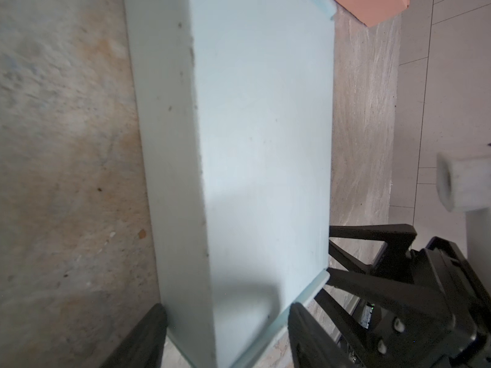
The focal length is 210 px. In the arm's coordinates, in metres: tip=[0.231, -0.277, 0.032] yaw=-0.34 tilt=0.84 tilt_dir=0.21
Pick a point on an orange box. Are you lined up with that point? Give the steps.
Orange box: pixel (373, 12)
Spot straight below the gripper: (225, 314)
Offset right in the picture ≈ 0.245 m
Offset up in the picture ≈ 0.246 m
Picture right, in the arm's axes = (cos(yaw), sin(yaw)) = (cos(-0.34), sin(-0.34)) = (0.943, -0.333)
Picture up, in the arm's axes = (-sin(yaw), cos(yaw)) = (0.333, 0.943)
Move = offset right · picture right + offset up · picture up = 0.245 · (0.943, -0.333) + 0.246 · (0.333, 0.943) = (0.313, 0.150) m
Goal = tip + move = (0.231, -0.277) + (0.313, 0.150) = (0.544, -0.127) m
Distance to move = √(0.313² + 0.150²) = 0.347 m
Lined up (within 0.02 m)? 0.347 ≥ 0.02, so no
